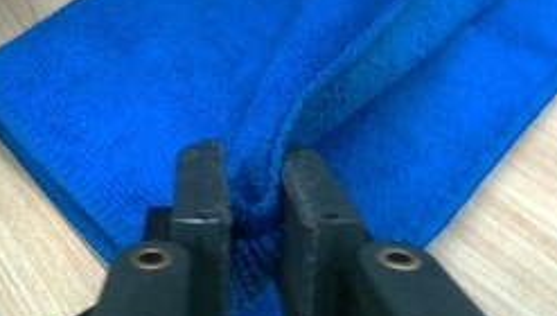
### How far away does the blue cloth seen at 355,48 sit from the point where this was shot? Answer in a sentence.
I'd say 142 mm.

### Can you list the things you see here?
A cloth, gripper fingers, a wooden-looking surface

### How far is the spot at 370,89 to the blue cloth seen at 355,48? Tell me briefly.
Straight line: 16 mm.

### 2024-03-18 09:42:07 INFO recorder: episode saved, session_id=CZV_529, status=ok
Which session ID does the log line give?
CZV_529

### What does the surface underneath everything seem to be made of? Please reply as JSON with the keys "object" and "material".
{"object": "surface", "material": "wood or wood-look laminate"}

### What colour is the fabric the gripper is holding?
The fabric is bright blue.

